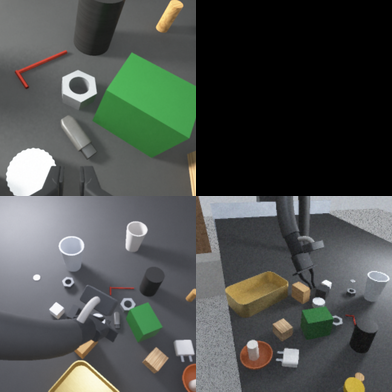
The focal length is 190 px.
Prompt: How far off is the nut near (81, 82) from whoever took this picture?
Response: The depth is 23.5 centimetres.

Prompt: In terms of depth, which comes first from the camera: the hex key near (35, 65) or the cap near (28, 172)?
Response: It looks like the cap is nearer.

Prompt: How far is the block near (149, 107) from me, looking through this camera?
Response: Approximately 16.6 centimetres.

